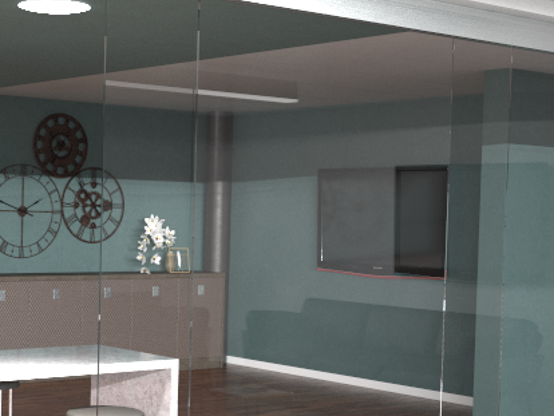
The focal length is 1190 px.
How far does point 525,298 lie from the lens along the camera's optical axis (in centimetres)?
393

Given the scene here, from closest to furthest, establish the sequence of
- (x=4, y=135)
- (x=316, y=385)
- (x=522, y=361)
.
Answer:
(x=316, y=385) < (x=522, y=361) < (x=4, y=135)

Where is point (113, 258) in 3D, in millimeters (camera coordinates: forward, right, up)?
(2818, -392, -121)

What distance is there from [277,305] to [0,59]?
111 inches

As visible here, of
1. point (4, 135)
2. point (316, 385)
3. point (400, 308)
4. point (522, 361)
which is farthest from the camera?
point (4, 135)

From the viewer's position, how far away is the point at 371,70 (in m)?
3.41

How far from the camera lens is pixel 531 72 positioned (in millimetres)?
3923

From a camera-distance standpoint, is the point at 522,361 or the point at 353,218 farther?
the point at 522,361

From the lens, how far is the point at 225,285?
3052mm

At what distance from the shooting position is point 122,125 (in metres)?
2.83

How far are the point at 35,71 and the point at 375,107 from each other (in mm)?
2976

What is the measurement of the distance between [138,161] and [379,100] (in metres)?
0.86

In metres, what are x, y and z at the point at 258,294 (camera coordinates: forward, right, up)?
(3.13, -0.05, -0.23)

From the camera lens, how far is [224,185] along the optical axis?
3043mm

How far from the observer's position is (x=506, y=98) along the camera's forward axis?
3.84 meters

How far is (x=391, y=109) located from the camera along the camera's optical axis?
347 centimetres

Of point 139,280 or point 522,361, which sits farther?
point 522,361

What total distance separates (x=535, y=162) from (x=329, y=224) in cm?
95

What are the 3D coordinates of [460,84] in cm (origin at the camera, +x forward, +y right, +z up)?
(368, 55, 37)

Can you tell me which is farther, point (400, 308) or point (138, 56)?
point (400, 308)

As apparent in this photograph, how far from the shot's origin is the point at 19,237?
9.29 meters

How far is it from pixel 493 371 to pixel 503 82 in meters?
0.90

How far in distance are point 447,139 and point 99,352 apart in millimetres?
1371
